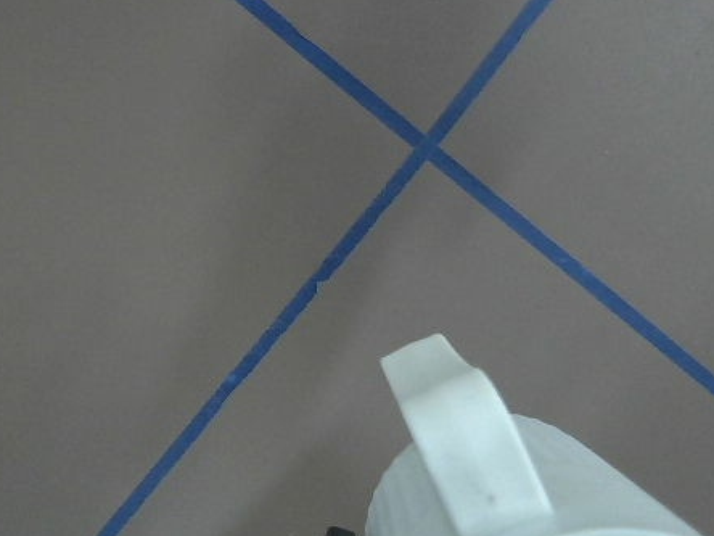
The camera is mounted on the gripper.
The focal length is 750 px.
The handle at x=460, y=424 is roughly 2.0 cm across.
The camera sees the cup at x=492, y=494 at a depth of 15.0 cm.
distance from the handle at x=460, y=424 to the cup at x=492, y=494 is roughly 1.6 cm
